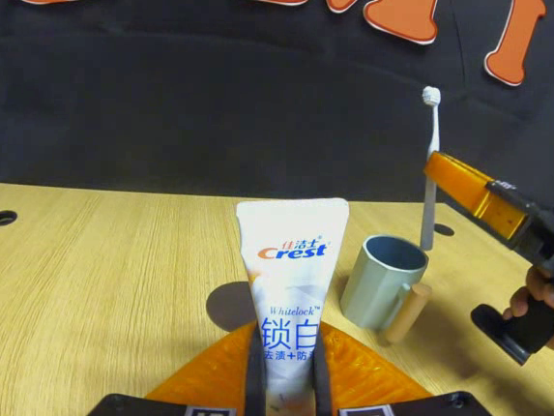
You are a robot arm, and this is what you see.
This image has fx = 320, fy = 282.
Q: Is it the white toothpaste tube located at column 290, row 289 or the wooden desktop located at column 83, row 289 that's closer to the camera?
A: The white toothpaste tube
Q: The spot located at column 234, row 304 to the wooden desktop located at column 83, row 289, how far? I need it in m.
A: About 0.183 m
Q: How far would I have to move to get from the blue-grey cup located at column 380, row 282 to the white toothpaste tube located at column 290, row 289 in a straight line? I need it in m.
A: About 0.214 m
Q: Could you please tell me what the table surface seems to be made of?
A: The table surface appears to be made of light-coloured wood or a wood-look laminate.
Q: For this image, determine the depth of the surface at column 335, row 34. I need it in m.
A: About 0.435 m
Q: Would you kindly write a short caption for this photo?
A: Orange-fingered grippers work at a wooden table with a Crest toothpaste tube, a toothbrush and a pale cup.
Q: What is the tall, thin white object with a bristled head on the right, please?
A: A toothbrush
